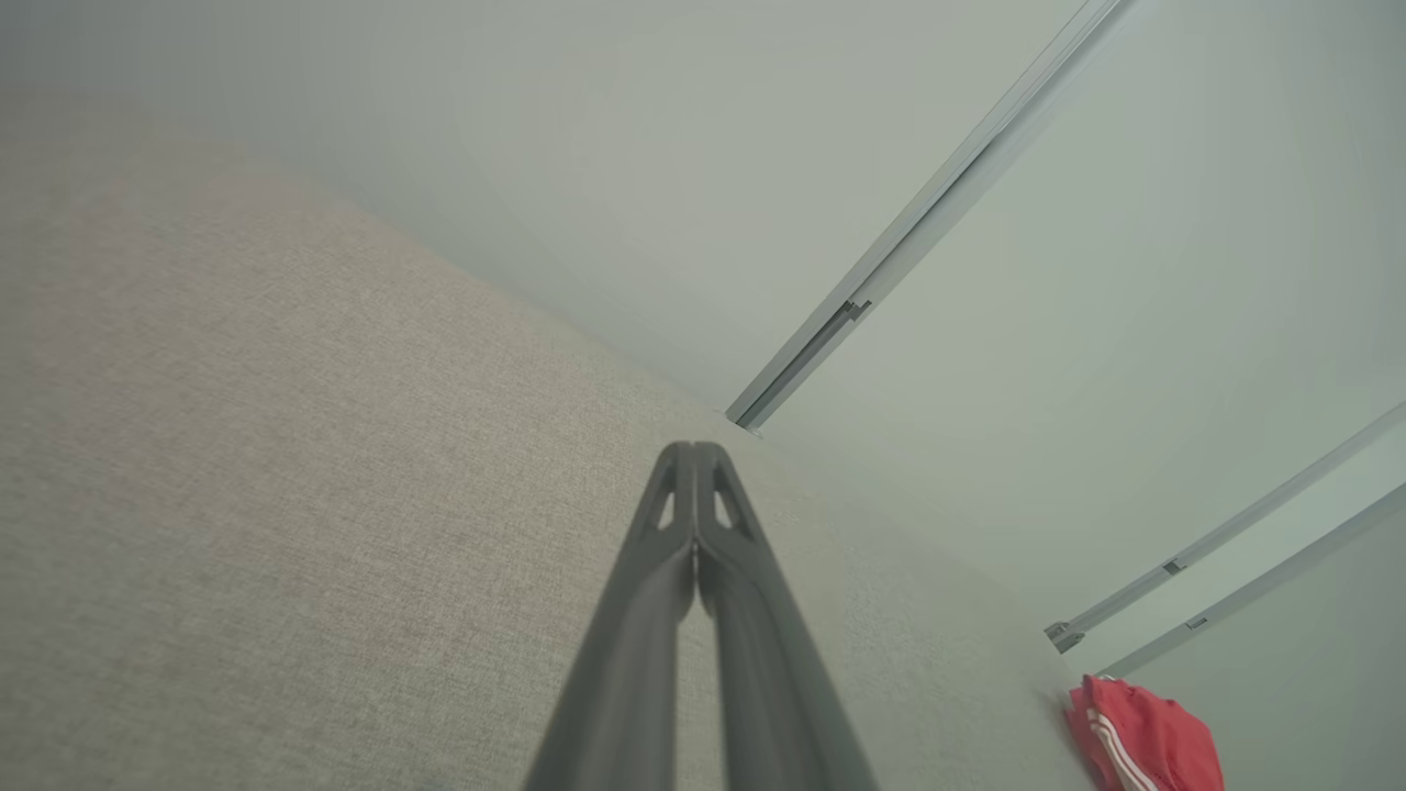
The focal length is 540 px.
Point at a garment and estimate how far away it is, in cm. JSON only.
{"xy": [1141, 736], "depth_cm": 43.5}
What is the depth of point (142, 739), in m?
0.127
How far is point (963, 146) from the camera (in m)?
0.671
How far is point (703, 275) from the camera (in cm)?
72.0
